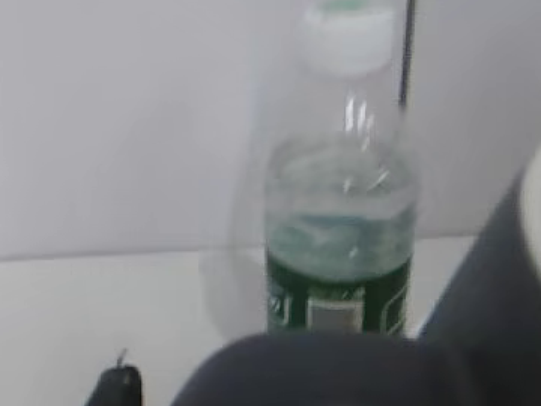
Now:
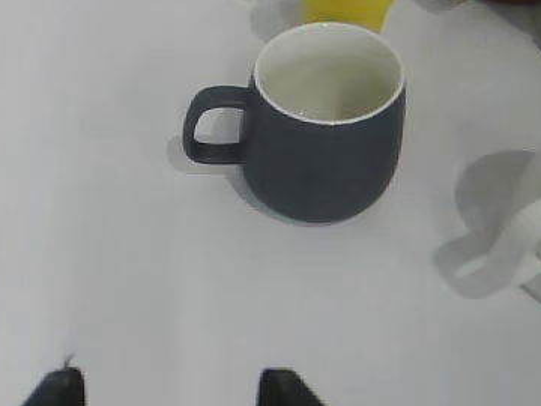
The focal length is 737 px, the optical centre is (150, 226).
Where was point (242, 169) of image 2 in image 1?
out of view
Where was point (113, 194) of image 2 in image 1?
out of view
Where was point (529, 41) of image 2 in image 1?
out of view
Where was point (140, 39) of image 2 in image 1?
out of view
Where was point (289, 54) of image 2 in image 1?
out of view
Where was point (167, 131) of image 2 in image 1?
out of view
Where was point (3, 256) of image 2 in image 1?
out of view
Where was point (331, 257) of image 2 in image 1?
out of view
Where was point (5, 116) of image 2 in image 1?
out of view
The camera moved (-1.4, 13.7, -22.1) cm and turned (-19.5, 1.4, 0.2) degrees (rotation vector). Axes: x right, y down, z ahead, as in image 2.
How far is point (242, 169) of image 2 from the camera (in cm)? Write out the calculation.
In image 1: out of view, so can't triangulate
Depth by eye ≈ 43.7 cm
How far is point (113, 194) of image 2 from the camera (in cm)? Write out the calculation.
In image 1: out of view, so can't triangulate
Depth by eye ≈ 45.1 cm
